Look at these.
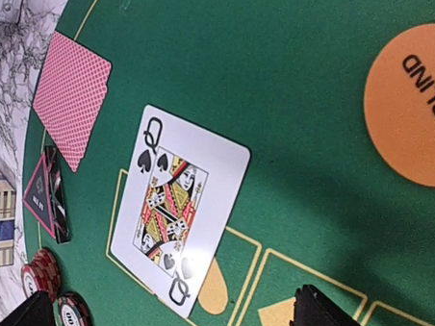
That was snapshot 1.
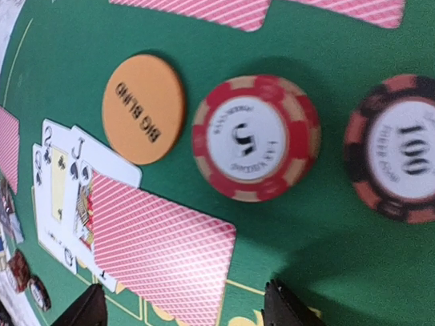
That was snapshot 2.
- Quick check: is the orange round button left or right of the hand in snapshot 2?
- Left
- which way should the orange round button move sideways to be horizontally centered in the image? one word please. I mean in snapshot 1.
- Left
